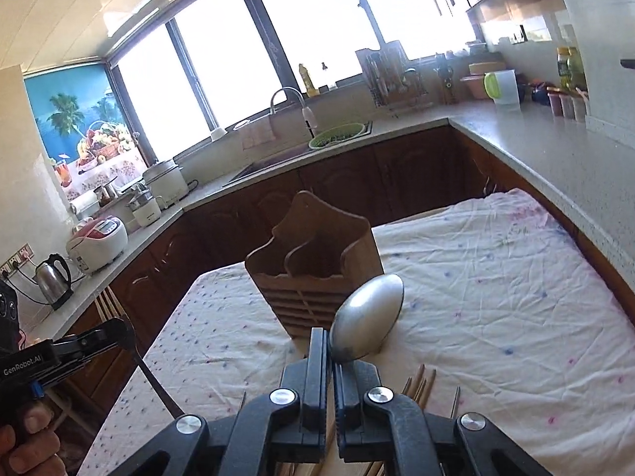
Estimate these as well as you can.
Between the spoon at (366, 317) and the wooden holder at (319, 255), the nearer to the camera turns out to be the spoon.
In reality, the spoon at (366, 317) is 2 centimeters wide.
